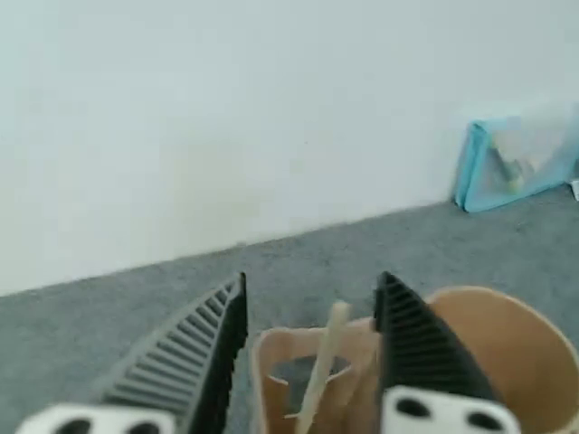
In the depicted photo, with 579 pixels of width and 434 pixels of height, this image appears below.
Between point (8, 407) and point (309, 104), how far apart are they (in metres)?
0.348

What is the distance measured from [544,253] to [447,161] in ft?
0.497

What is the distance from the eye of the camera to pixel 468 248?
1.533ft

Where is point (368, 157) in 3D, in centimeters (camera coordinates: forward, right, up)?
(45.0, 8.8, 6.7)

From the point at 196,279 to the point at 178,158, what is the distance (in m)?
0.123

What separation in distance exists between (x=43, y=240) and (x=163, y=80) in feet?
0.596

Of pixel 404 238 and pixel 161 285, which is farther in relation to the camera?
pixel 404 238

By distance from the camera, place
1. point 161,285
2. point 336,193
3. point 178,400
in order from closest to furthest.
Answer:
point 178,400 → point 161,285 → point 336,193

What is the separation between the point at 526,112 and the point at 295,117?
1.002 feet

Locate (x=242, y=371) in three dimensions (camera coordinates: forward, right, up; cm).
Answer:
(34.2, -3.9, -12.7)

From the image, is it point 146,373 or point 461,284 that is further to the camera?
point 461,284

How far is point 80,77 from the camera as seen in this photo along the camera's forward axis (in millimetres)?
287

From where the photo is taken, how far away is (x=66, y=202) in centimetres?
34.8

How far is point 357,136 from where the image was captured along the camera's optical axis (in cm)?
42.4

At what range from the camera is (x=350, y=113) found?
0.401m

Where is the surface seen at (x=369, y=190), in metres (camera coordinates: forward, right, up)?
(0.484, 0.096, 0.034)

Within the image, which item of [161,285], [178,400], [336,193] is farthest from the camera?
[336,193]

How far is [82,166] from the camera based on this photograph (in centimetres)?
33.2

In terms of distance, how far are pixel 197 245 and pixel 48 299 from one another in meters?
0.145

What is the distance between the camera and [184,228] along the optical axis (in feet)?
1.362

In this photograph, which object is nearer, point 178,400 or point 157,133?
point 178,400

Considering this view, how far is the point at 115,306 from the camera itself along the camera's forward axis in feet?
1.243

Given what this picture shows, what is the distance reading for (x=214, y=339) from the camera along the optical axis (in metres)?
0.093
